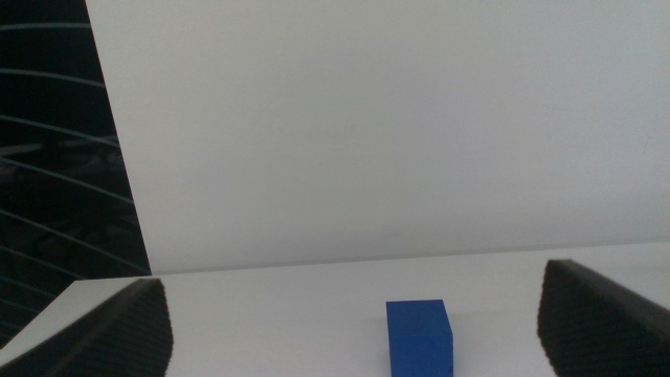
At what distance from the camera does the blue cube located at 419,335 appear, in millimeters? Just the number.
363
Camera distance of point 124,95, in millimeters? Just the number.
566
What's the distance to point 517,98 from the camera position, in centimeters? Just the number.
56.5
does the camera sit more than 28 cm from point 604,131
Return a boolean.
True
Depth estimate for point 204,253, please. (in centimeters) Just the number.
63.5
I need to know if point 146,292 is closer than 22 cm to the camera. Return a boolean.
True
